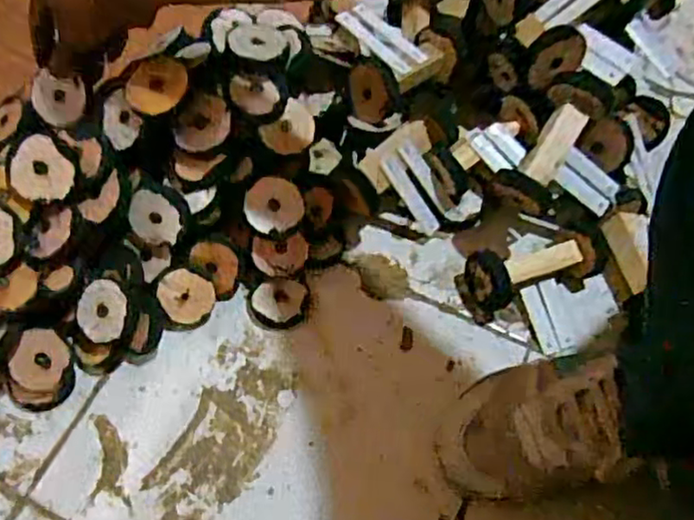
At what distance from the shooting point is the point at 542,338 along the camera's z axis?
22.36 inches

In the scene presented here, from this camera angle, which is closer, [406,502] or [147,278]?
[406,502]

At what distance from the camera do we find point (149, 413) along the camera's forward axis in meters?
0.496

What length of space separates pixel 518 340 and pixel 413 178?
16.4 centimetres

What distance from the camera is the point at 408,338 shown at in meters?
0.552

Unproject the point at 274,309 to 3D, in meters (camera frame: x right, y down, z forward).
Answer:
(-0.061, 0.043, 0.538)

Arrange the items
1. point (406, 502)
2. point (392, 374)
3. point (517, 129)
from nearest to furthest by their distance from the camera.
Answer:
1. point (406, 502)
2. point (392, 374)
3. point (517, 129)

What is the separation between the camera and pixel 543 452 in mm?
450

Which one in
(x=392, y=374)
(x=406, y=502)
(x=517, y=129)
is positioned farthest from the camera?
(x=517, y=129)

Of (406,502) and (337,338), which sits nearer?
(406,502)

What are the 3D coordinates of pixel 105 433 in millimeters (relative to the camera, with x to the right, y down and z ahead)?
(-192, 137, 482)

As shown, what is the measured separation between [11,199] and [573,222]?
1.475 ft

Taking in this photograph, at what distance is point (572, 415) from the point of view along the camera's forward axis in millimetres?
451

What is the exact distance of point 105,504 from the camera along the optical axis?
45.6 cm

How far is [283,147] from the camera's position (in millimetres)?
539

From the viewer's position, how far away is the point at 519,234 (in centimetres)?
61.8

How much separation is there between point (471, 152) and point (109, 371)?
356 mm

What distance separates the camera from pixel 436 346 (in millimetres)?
550

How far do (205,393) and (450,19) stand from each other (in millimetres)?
376

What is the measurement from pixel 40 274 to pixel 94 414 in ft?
0.386

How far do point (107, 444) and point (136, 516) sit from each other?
0.203ft

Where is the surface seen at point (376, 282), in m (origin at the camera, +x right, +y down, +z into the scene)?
(0.025, 0.022, 0.575)
